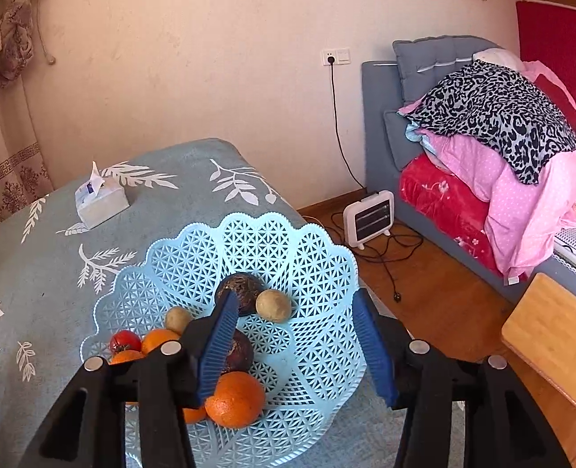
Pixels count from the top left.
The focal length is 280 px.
what is distance of the dark round fruit at [240, 351] to the camera
[A] 178 mm
[B] 308 mm
[A] 178 mm
What depth does the camera see the orange at [235, 398] at?
[A] 78 mm
[B] 138 mm
[C] 44 mm
[B] 138 mm
Based on this photo, what's the distance between the small red fruit at [125, 340] and the spot at pixel [260, 307]?
[A] 110 mm
[B] 78 mm
[C] 222 mm
[D] 157 mm
[A] 110 mm
Does the spot at pixel [300, 279] lie farther from the camera than the small red fruit at [125, 340]?
[A] Yes
[B] No
[A] Yes
If I'm looking through this camera, how far away is the pale blue lattice basket at [318, 256]?
[A] 371 mm
[B] 213 mm
[C] 646 mm
[B] 213 mm
